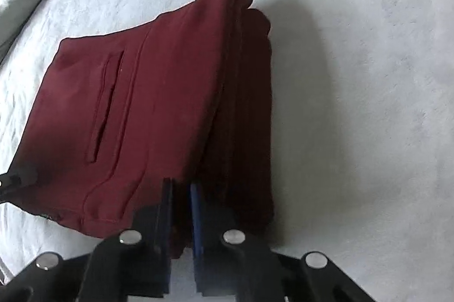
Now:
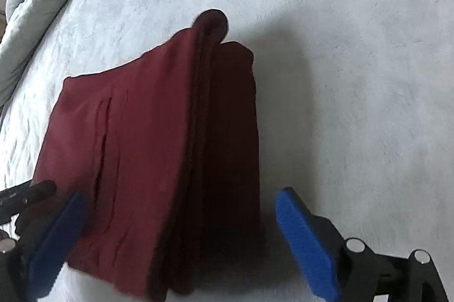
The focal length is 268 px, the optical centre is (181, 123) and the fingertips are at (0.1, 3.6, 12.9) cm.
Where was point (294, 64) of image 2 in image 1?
[301, 34]
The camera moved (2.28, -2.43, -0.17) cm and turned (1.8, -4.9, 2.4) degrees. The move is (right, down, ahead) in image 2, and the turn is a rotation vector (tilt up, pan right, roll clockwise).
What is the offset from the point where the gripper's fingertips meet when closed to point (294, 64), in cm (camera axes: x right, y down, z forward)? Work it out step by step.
In image 1: (301, 34)
Lens distortion: too large to triangulate
Depth by eye ≈ 18.3 cm
Right of the camera ≈ 8.4 cm
Down from the camera ≈ -4.4 cm
From the fingertips = (right, down, depth) - fingertips = (8.4, -4.4, 18.3) - (0.1, 3.6, 12.9) = (8.3, -8.0, 5.4) cm
If I closed now, would that point be between the fingertips? no
